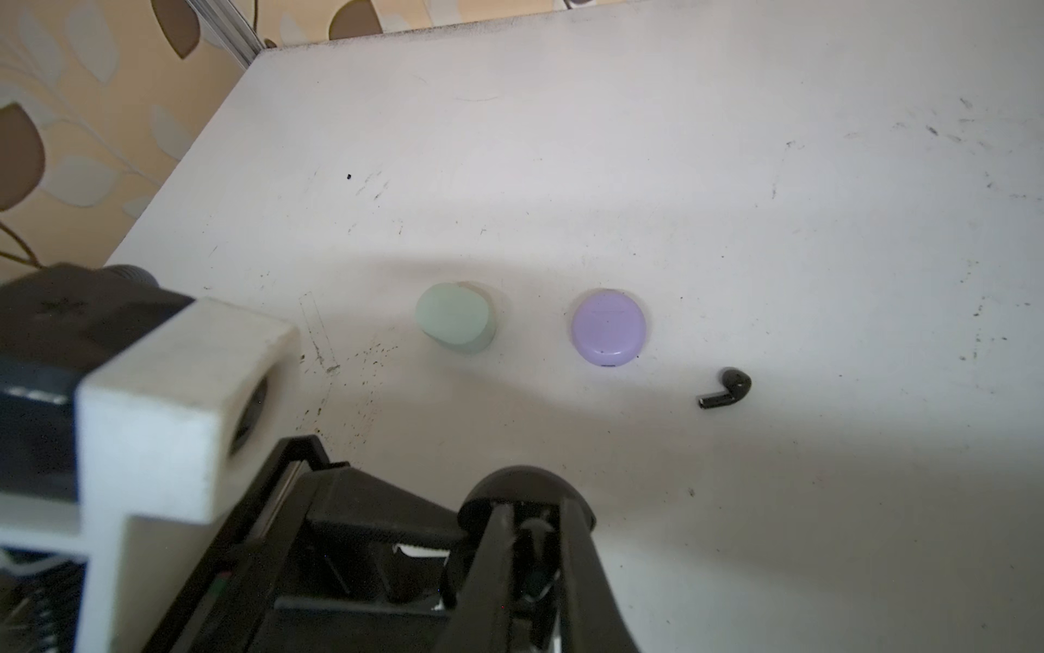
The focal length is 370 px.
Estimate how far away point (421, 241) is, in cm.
32.8
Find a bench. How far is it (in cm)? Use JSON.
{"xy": [735, 170], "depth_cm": 29.6}
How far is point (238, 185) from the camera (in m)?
0.419
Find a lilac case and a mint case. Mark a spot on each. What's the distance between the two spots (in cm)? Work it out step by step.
Lilac case: at (610, 327), depth ≈ 23.9 cm
Mint case: at (455, 325), depth ≈ 25.6 cm
Offset in the image plane ≈ 10.5 cm
Depth offset = 25.6 - 23.9 = 1.7 cm
Total distance = sqrt(offset in the image plane^2 + depth offset^2) = sqrt(10.5^2 + 1.7^2) = 10.6 cm
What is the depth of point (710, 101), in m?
0.334
